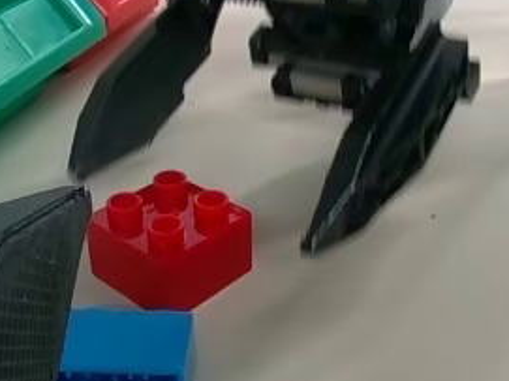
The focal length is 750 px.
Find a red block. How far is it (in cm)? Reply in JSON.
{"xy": [169, 243], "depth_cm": 18.5}
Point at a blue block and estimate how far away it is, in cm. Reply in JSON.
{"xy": [128, 357], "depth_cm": 15.5}
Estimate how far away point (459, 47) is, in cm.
21.9
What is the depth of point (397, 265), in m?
0.210
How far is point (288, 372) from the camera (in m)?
0.175
